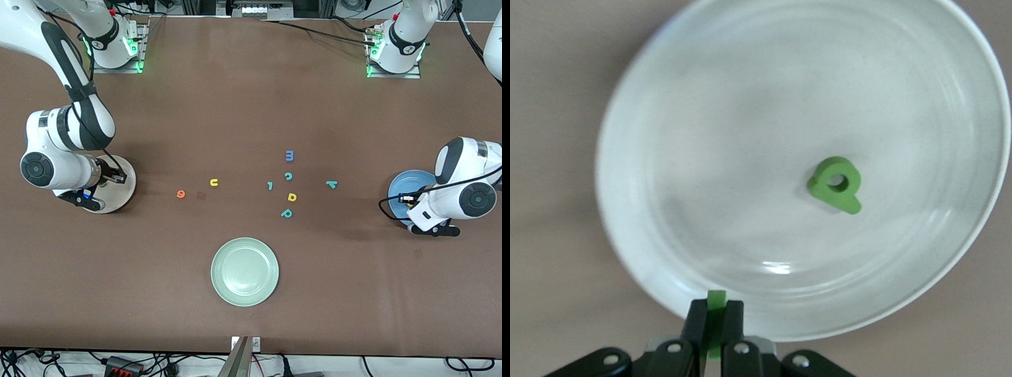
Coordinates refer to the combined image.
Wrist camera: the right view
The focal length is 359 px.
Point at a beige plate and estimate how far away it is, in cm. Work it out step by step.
Position in the image: (722, 116)
Edges: (597, 154), (1008, 154)
Size in pixels = 1008 - 597 = 411 px
Actual size: about 19.0 cm
Distance = focal length * actual size / size in pixels = 359 * 19.0 / 411 = 16.6 cm
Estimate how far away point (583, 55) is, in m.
0.161
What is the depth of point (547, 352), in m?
0.248
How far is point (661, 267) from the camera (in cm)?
19.6
